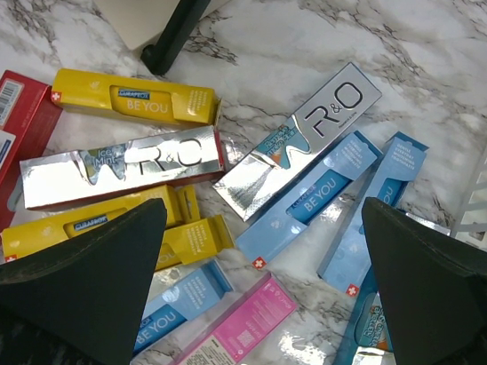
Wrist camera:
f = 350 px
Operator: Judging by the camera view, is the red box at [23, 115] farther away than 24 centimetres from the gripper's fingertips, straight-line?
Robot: Yep
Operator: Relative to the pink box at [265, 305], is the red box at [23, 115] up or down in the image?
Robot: Up
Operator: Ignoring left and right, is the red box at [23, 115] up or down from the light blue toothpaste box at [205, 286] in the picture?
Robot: Up
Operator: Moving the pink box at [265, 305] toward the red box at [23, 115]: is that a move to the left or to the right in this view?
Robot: Left
